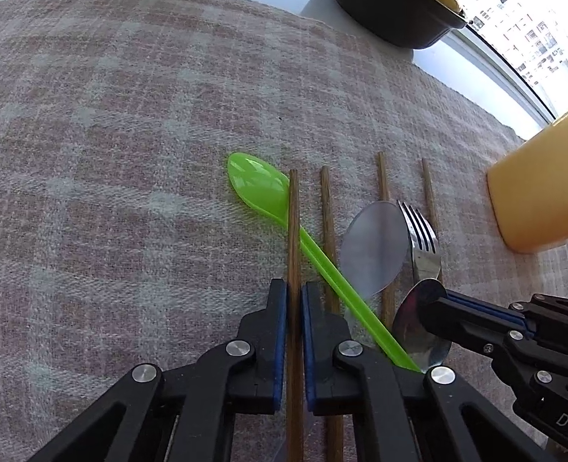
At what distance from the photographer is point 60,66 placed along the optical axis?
0.114 metres

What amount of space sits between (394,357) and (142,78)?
19.0 cm

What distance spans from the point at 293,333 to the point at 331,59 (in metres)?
0.193

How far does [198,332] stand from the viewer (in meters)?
0.111

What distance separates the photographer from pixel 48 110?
0.106 m

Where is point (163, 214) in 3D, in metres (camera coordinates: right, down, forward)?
(-0.051, -0.007, 0.120)

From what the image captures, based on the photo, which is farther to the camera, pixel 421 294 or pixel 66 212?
pixel 421 294

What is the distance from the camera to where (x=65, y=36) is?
0.118 metres

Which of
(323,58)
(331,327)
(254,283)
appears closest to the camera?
(331,327)

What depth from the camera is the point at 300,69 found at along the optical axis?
0.181 m

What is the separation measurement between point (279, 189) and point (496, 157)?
0.288 metres

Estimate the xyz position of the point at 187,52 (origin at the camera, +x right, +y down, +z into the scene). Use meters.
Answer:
(-0.058, -0.105, 0.150)

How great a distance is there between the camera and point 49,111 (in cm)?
10.7

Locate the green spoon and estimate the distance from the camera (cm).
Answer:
(255, 183), 13.6 cm

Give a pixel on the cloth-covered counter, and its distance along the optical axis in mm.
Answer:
(71, 125), 111 mm

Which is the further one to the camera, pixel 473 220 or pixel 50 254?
pixel 473 220

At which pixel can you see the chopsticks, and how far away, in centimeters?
[294,247], 13.0 centimeters

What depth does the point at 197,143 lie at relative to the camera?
0.445ft

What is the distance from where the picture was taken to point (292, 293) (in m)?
0.119

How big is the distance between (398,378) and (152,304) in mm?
91
